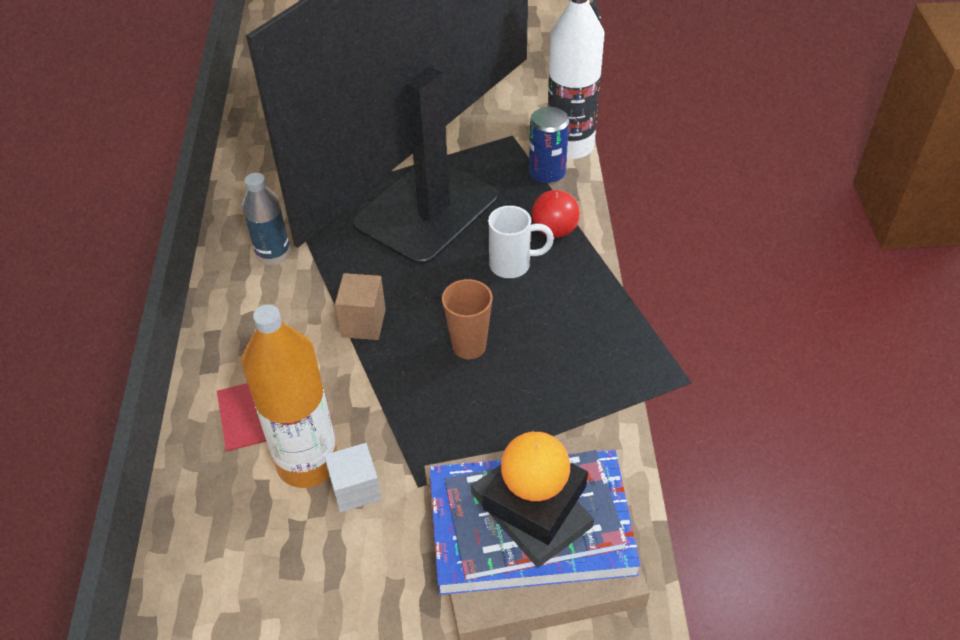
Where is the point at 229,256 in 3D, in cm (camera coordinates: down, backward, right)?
(-10.5, -164.4, -41.5)

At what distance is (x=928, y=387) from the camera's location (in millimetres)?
2186

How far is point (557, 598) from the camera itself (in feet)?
3.94

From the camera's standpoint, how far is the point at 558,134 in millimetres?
1659

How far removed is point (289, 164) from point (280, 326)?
0.29m

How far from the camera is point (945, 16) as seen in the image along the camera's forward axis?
2174 mm

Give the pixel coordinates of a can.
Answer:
[548, 144]

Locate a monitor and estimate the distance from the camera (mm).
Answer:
(381,110), 1458 mm

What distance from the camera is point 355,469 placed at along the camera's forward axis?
1.30m

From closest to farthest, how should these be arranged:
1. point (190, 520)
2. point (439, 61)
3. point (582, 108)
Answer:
point (190, 520), point (439, 61), point (582, 108)

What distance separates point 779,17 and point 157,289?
7.797 ft

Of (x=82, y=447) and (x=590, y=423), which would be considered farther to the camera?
(x=82, y=447)

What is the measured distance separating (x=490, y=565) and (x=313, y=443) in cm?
28.3

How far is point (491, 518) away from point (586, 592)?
145 mm

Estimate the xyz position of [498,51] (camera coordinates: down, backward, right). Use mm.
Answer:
(-447, -1649, 31)

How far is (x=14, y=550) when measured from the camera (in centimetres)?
197.0

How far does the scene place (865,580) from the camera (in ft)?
6.21

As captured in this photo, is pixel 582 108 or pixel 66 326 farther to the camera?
pixel 66 326

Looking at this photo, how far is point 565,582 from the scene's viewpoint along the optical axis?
121.3cm
